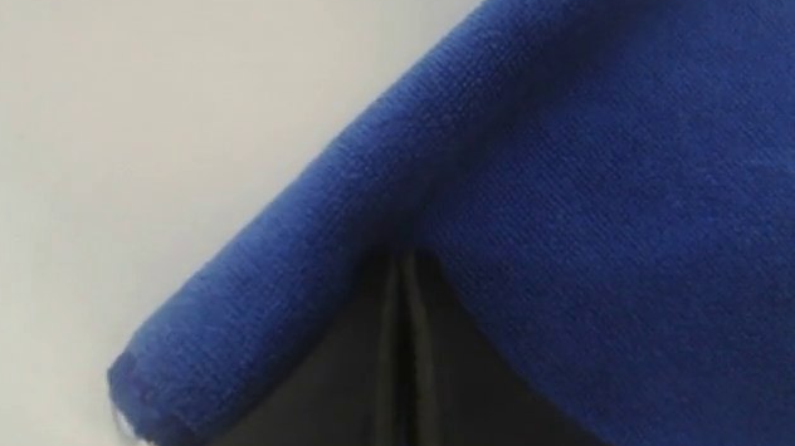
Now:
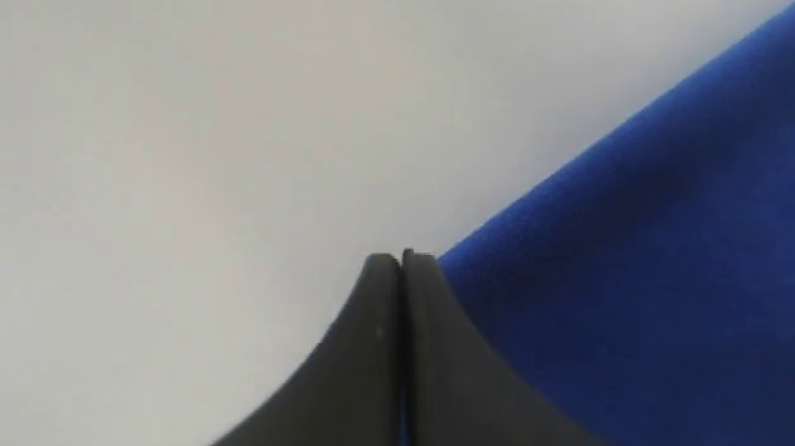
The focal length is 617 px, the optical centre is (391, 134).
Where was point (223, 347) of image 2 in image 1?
out of view
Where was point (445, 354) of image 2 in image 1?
on the gripper
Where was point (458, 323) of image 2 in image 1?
on the gripper
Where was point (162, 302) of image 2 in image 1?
out of view
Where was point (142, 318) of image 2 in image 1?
out of view
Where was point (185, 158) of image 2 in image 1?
out of view
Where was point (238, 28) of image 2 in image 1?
out of view
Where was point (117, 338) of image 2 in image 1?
out of view
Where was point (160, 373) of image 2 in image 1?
out of view
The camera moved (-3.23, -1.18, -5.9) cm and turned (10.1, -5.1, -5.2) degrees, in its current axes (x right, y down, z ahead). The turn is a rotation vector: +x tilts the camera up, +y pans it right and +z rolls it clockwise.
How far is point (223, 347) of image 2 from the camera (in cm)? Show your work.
In image 1: out of view, so can't triangulate
Estimated depth ≈ 19.5 cm
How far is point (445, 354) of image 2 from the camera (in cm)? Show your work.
In image 1: it moves with the camera, so can't triangulate
Estimated depth ≈ 8.0 cm
